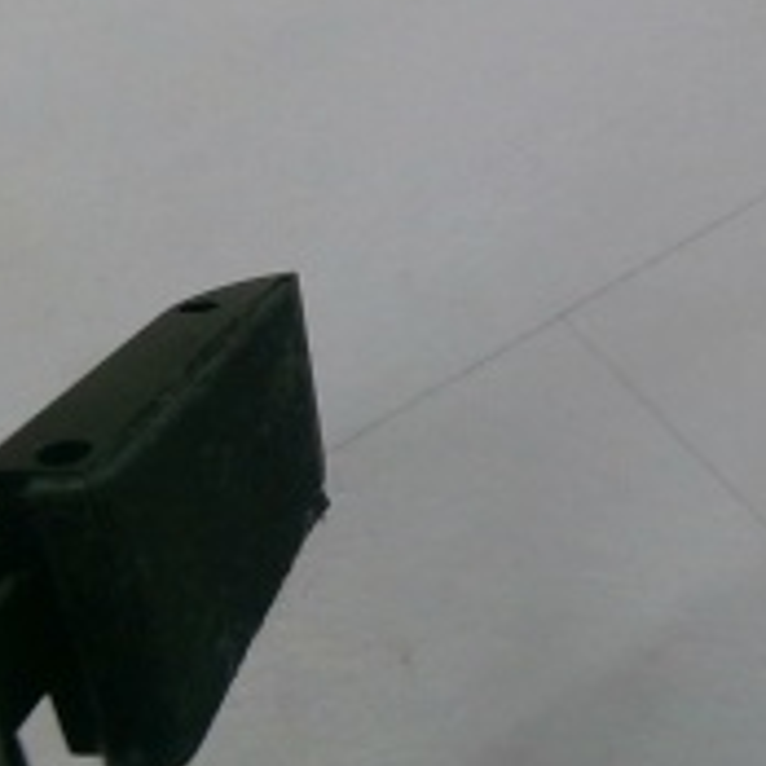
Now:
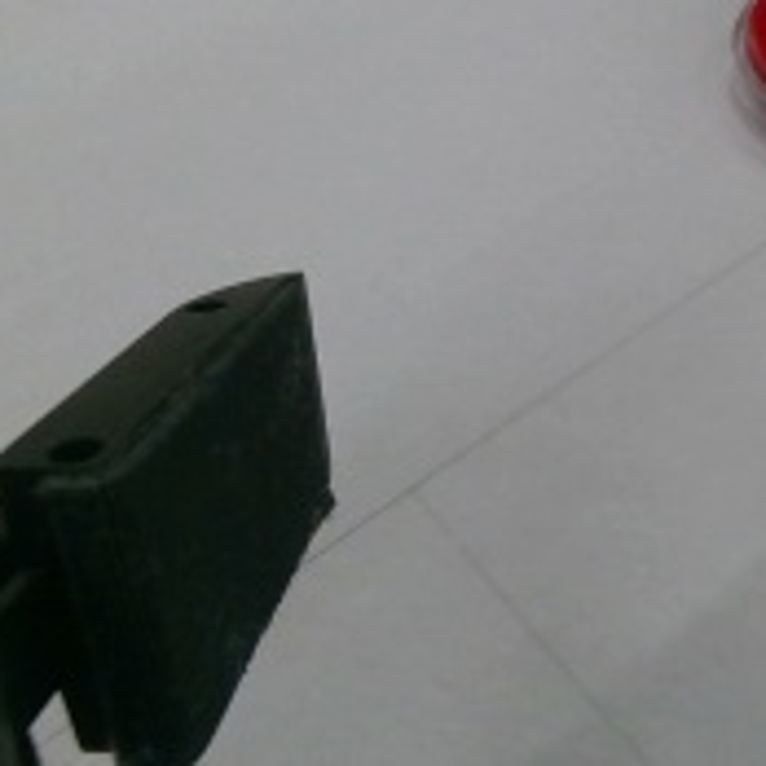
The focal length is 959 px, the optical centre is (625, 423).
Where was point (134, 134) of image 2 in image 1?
[270, 0]
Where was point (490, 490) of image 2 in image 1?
[632, 320]
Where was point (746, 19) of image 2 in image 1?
out of view
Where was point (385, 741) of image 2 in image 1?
[546, 522]
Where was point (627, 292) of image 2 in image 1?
[751, 160]
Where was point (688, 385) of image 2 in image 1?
out of view
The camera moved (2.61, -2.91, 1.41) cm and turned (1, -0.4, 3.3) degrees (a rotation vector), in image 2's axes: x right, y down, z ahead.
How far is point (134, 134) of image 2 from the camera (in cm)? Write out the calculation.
Same point in image 1: (270, 0)
Lens distortion: small
Corrected for the turn = (270, 0) rotated by (-1, 0.4, -3.3) degrees = (257, 42)
Shift in x = 257 - 134 = 123 px
Pixels from centre = 257 - 625 = -368 px
Depth = (focal length · move right - pixels from centre · move ahead) / shift = (959 · 2.61 - (-368) · 1.41) / 123 = (2502.99 - (-518.88)) / 123 = 3021.87 / 123 = 24.6 cm
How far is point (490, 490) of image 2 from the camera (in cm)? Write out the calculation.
Same point in image 1: (632, 320)
Lens distortion: small
Corrected for the turn = (632, 320) rotated by (-1, 0.4, -3.3) degrees = (633, 336)
Shift in y = 336 - 490 = -154 px
Pixels from centre = 336 - 423 = -87 px
Depth = (focal length · move down - pixels from centre · move ahead) / shift = (959 · (-2.91) - (-87) · 1.41) / (-154) = (-2790.69 - (-122.67)) / (-154) = -2668.02 / (-154) = 17.3 cm
